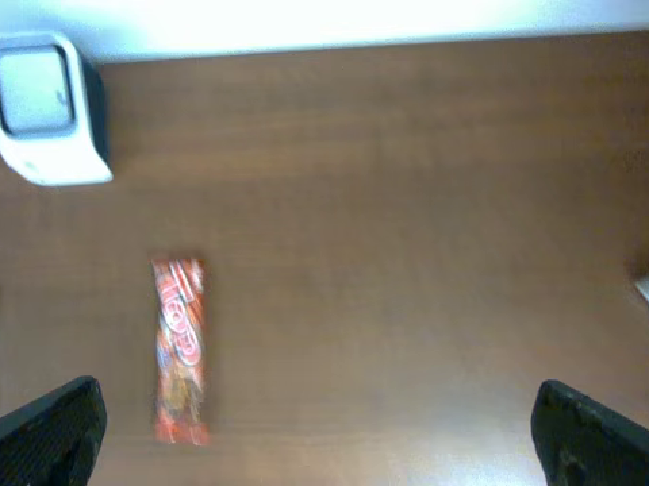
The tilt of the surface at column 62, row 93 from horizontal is 18°.
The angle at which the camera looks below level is 79°.
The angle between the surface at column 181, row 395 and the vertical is 90°.
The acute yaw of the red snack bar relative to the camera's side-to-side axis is 85°.
